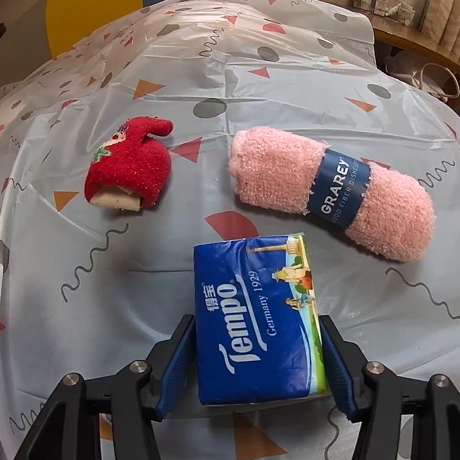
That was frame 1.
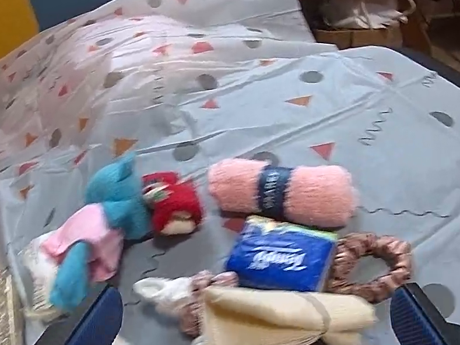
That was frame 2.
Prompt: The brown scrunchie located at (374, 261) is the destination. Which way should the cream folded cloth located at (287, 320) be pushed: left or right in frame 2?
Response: Right.

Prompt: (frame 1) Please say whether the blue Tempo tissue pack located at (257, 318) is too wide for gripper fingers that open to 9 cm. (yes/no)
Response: No.

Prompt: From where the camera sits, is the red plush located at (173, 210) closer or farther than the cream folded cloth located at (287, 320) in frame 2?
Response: Farther.

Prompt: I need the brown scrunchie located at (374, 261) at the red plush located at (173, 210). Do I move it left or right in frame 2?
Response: Left.

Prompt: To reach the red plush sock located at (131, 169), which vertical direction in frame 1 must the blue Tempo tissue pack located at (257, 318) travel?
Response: Up.

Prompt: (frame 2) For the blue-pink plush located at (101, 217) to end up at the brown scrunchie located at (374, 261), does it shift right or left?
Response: Right.

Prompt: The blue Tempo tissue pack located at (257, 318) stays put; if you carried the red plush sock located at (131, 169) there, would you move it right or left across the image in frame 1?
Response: Right.

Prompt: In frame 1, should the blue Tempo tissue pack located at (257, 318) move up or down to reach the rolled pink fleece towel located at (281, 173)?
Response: Up.

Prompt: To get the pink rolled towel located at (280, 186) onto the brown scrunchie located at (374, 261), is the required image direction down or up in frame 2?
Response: Down.

